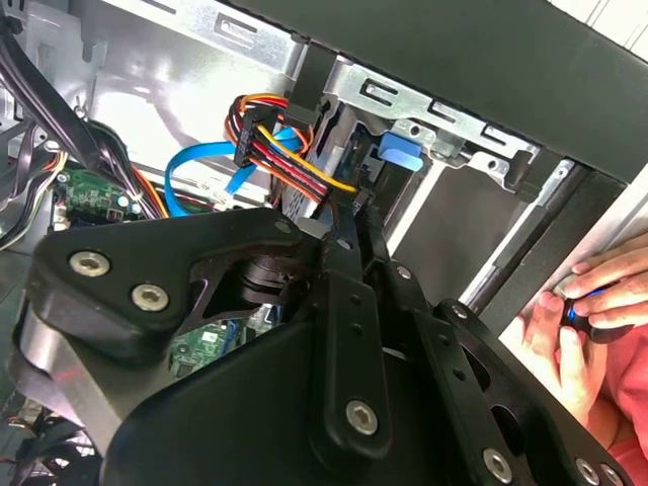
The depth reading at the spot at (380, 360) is 7.9 centimeters.
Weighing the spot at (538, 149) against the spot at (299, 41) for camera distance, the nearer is the spot at (299, 41).
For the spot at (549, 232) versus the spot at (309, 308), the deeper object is the spot at (549, 232).
